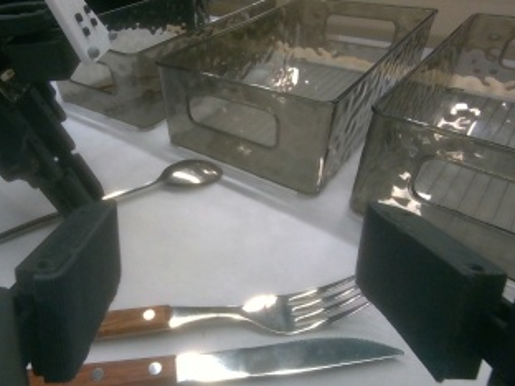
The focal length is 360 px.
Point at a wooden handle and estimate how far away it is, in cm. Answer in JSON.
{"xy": [137, 320], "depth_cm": 18.4}
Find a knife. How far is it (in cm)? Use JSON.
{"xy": [316, 353], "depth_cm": 17.5}
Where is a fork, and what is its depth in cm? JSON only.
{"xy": [288, 314], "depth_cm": 19.5}
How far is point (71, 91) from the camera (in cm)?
40.4
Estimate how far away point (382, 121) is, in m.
0.20
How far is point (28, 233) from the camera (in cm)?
25.7
